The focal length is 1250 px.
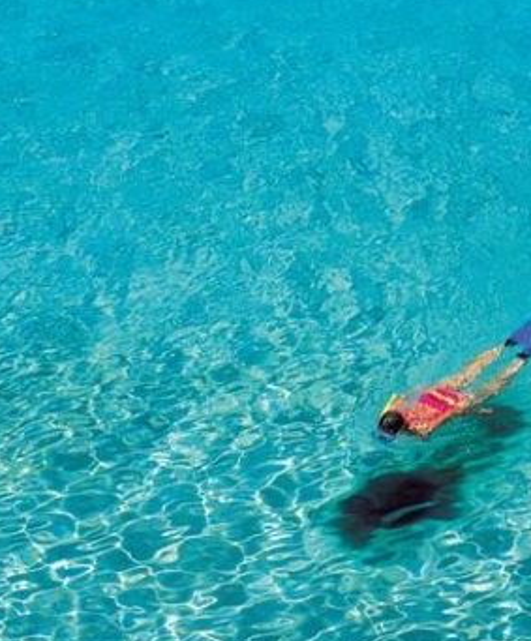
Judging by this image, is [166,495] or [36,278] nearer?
[166,495]

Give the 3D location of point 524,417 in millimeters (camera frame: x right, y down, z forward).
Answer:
(1492, 556, 7168)

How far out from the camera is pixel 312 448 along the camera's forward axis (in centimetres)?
697

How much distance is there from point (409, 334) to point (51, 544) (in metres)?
2.82

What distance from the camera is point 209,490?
670 cm

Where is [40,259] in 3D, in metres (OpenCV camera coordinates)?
(-1.64, -0.45, 9.28)

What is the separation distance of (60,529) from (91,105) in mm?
6439

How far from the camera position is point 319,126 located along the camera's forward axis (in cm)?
1139

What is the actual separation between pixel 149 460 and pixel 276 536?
956 mm

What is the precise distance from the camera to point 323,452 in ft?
22.8

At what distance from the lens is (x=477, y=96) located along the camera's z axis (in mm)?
11842

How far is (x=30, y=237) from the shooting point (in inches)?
380

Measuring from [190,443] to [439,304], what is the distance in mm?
2247

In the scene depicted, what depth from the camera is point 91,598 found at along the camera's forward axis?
236 inches

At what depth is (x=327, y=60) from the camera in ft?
42.3

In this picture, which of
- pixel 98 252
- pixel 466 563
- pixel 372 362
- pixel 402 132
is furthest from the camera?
pixel 402 132

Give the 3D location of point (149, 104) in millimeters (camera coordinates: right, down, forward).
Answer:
(-1112, -2083, 12009)

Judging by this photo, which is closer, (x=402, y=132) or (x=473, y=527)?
(x=473, y=527)

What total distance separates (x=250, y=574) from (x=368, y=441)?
4.02 ft

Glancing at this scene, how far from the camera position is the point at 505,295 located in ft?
28.1

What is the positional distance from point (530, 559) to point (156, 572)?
1804 mm

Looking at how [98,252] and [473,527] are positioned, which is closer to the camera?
[473,527]

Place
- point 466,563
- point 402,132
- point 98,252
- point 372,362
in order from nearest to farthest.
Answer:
point 466,563 → point 372,362 → point 98,252 → point 402,132
